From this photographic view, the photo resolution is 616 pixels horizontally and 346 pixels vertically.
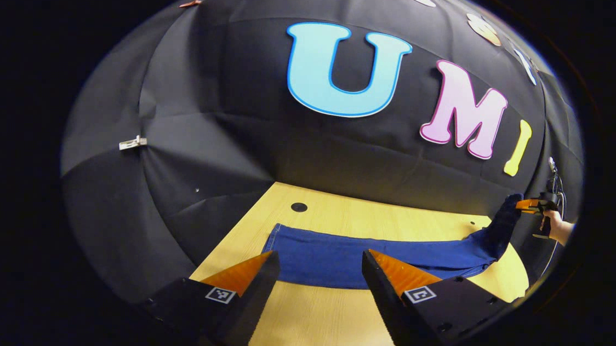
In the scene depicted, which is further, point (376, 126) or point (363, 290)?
point (376, 126)

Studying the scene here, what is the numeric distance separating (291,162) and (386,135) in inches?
11.65

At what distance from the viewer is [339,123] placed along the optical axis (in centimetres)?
43.8

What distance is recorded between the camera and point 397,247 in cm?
36.8

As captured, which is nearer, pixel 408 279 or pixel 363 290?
pixel 408 279

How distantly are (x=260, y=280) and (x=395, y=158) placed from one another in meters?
0.48

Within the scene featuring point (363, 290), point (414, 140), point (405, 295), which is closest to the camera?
point (405, 295)

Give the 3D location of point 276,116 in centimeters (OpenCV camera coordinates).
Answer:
(-9.0, -17.8, 46.5)

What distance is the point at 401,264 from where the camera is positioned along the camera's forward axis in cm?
10.5

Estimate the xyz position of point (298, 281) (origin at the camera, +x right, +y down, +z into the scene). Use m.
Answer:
(-0.021, 0.229, 0.270)

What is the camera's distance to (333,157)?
0.51 metres

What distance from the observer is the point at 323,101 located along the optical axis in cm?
40.7

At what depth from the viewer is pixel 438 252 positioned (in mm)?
334

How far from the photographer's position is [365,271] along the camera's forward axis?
12.7 cm

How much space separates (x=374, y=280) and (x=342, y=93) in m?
0.42

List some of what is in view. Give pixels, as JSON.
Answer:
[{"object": "white clip", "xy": [133, 143]}, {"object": "wooden table", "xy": [322, 324]}]

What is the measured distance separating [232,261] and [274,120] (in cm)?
42.3

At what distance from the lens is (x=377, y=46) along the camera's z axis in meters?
0.29
